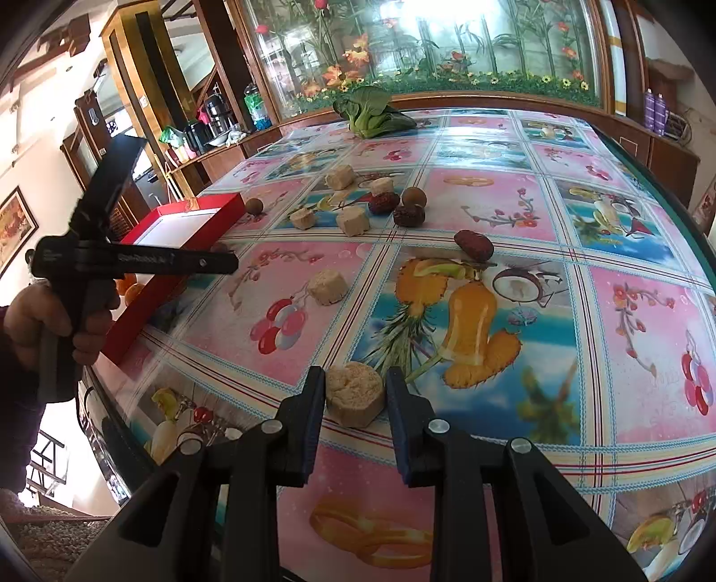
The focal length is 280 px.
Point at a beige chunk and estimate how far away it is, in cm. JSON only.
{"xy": [354, 388], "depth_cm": 11.4}
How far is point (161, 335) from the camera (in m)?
0.204
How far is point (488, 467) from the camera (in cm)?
6.2
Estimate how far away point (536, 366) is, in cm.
11.3
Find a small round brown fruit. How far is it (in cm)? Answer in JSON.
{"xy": [414, 194], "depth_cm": 21.8}
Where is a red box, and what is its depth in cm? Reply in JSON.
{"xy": [128, 326], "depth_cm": 20.6}
